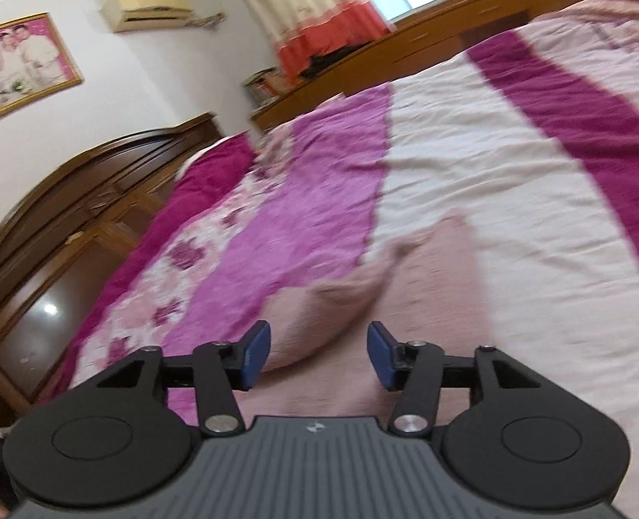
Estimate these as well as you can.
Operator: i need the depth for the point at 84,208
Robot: roughly 42.4 inches
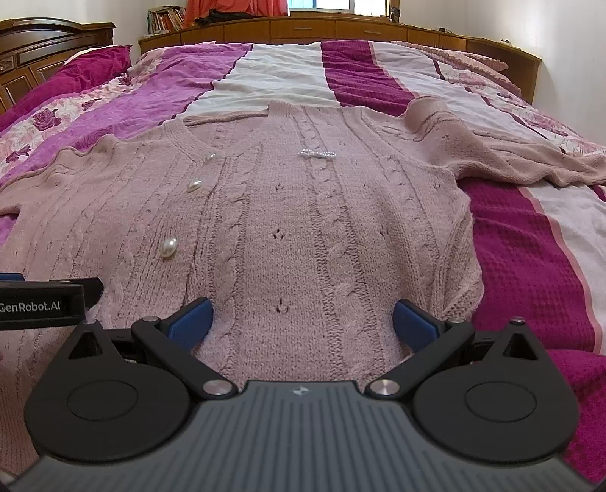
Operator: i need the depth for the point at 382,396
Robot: roughly 2.1 inches
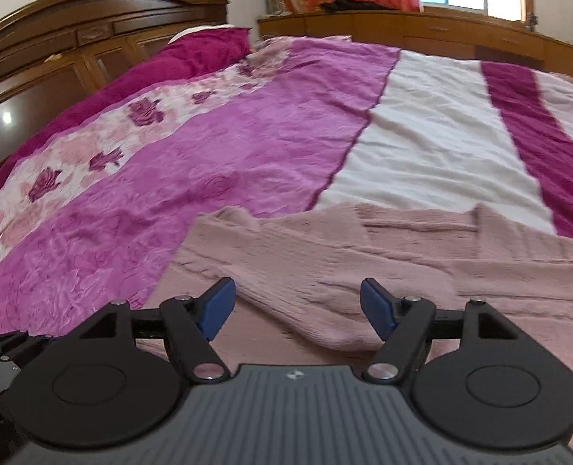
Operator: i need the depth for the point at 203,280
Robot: roughly 9.7 inches
